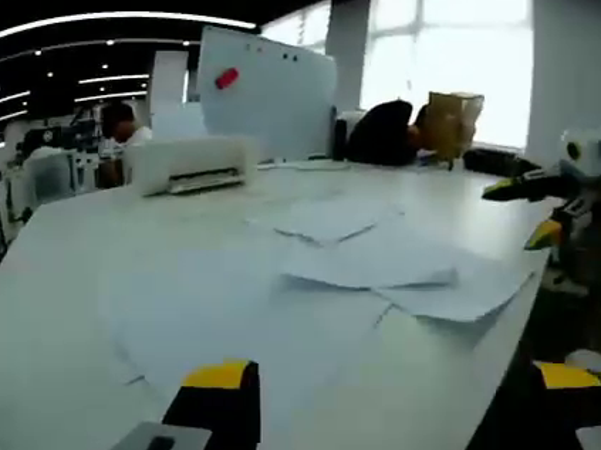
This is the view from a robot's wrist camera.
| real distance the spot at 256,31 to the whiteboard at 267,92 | 380.9 cm |
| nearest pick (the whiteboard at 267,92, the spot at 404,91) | The whiteboard at 267,92 |
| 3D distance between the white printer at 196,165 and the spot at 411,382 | 83.7 cm |
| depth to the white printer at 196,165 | 86.1 cm |
